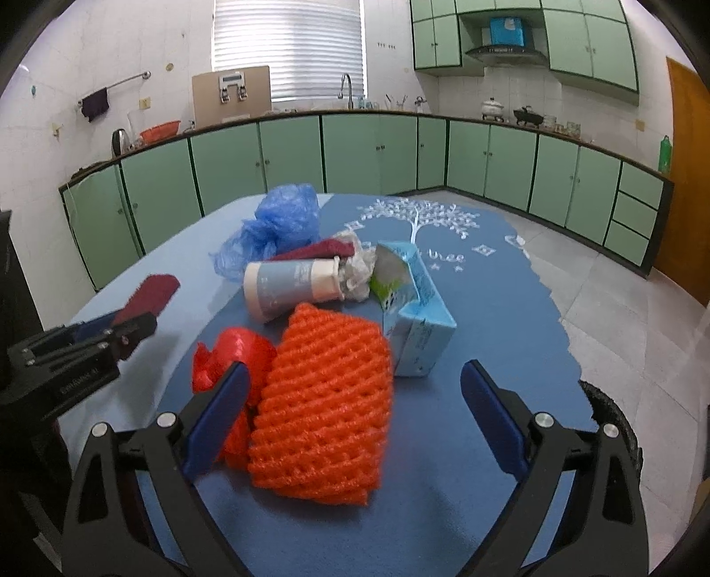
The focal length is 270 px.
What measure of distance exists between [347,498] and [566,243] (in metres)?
2.138

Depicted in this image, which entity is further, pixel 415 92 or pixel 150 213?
pixel 415 92

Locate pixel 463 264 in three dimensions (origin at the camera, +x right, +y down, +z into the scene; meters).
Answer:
(0.123, -0.030, 0.296)

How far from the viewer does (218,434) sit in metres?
0.074

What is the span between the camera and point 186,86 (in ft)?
4.065

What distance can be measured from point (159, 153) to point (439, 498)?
5.520 feet

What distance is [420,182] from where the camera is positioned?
2.299 metres

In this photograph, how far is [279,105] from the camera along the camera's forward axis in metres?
1.720

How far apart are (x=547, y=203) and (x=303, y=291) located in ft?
7.391

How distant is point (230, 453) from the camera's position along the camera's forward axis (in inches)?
4.40

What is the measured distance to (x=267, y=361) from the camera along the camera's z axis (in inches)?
5.81

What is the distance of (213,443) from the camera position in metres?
0.070

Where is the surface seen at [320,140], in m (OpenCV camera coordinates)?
(-0.245, -1.002, 1.619)

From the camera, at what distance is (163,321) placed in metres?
0.229

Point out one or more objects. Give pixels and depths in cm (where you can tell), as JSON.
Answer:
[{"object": "opened light-blue carton", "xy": [415, 311], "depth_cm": 15.8}, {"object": "crumpled white wrapper", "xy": [357, 271], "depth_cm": 23.0}, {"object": "orange foam net", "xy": [326, 409]}]

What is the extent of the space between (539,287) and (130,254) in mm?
1770

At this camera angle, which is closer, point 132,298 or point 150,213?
point 132,298

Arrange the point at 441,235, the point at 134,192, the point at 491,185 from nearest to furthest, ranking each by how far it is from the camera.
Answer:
the point at 441,235 → the point at 134,192 → the point at 491,185
